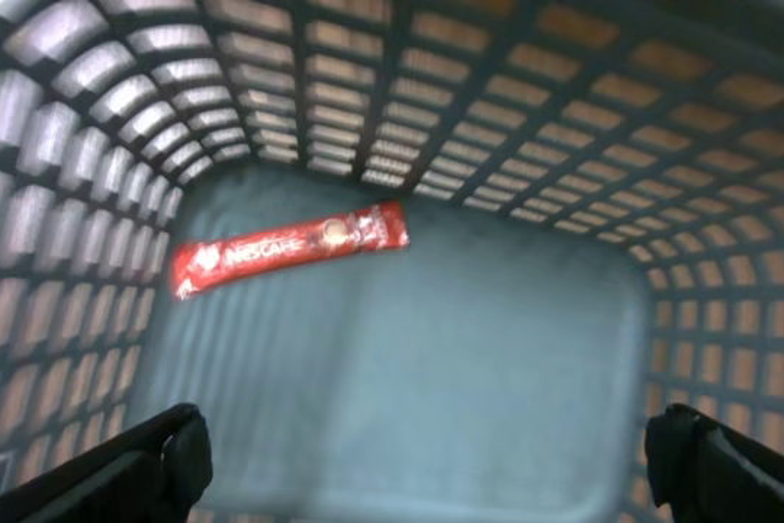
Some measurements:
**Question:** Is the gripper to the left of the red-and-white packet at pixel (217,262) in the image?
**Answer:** no

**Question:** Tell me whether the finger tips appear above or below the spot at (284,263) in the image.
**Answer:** In the image, the finger tips are below the spot at (284,263).

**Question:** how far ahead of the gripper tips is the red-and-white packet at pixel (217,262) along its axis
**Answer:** 0.207 m from the fingertips.

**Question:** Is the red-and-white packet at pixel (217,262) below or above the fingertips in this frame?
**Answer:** The red-and-white packet at pixel (217,262) appears above the fingertips in the frame.

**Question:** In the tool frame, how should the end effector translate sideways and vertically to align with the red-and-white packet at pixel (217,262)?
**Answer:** You'd move 0.144 m to the left and 0.064 m down.

